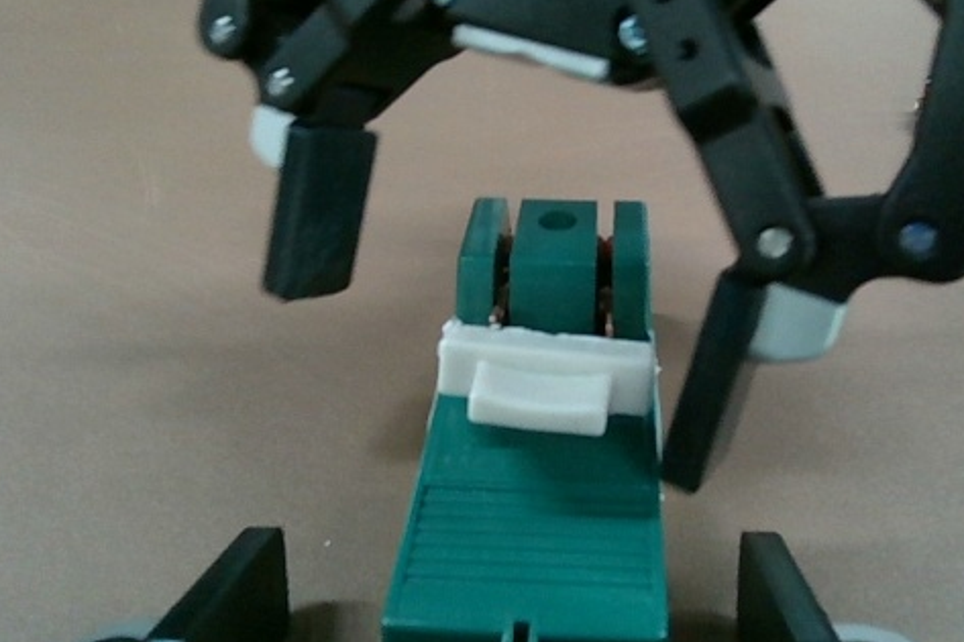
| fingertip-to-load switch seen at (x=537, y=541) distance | 0.044 meters |
